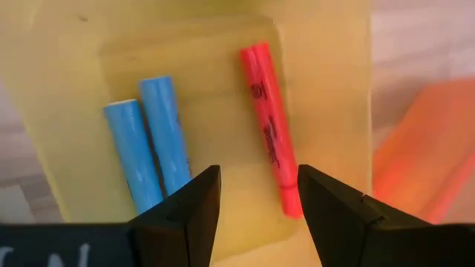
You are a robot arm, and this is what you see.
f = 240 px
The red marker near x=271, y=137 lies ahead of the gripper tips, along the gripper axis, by 4.3 centimetres.
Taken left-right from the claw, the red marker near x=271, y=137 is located 0.9 centimetres to the right.
